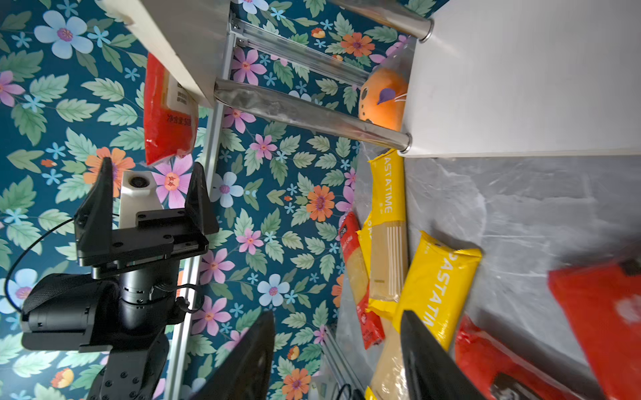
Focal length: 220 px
Should a stitched panorama frame go on the right or left edge to reveal more space on the side of the gripper opposite the red spaghetti pack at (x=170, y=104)? right
Facing the lens head-on, would the red spaghetti pack be off to your left or right? right
